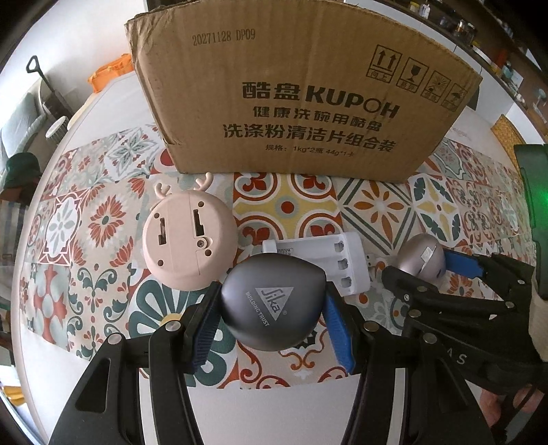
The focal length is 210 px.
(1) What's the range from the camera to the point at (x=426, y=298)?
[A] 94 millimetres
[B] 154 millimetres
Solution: A
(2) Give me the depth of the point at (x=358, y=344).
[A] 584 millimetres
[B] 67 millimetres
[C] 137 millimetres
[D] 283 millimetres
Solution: B
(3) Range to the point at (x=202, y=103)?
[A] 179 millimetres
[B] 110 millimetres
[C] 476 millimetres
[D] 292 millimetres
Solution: B
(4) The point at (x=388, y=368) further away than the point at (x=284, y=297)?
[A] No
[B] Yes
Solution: A
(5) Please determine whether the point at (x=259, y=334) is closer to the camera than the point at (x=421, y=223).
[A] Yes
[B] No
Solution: A
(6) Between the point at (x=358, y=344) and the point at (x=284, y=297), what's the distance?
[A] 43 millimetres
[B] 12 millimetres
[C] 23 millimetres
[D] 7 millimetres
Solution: A
